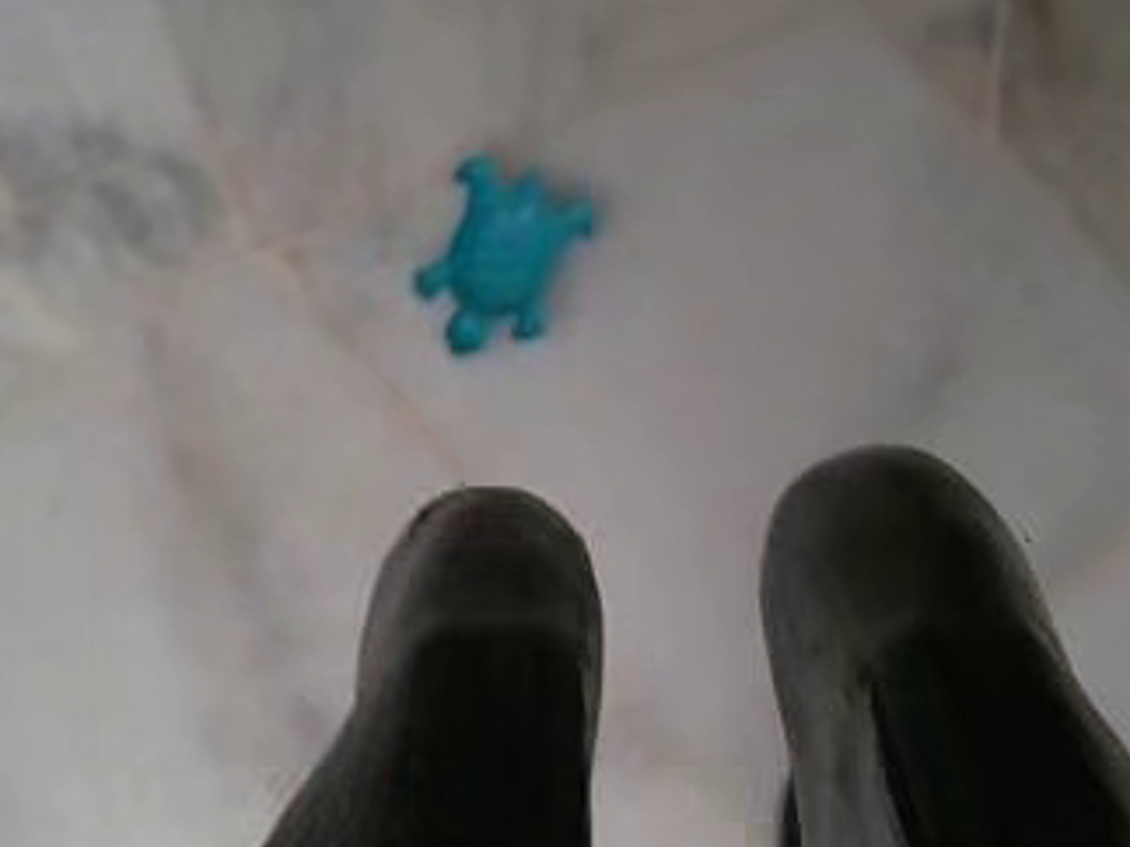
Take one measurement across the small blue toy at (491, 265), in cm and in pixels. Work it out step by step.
True span: about 9.2 cm
Endpoints: (451, 347), (537, 175)
Span in the image = sqrt((537 - 451)^2 + (347 - 175)^2) = 192 px
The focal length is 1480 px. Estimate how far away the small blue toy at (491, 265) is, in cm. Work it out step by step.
Distance = focal length * true span / span in the image = 1480 * 9.2 / 192 = 70.9 cm
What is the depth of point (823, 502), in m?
0.099
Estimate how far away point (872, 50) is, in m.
0.684
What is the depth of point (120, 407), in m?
0.737
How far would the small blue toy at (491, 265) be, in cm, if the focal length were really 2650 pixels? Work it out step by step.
Distance = focal length * true span / span in the image = 2650 * 9.2 / 192 = 127.0 cm
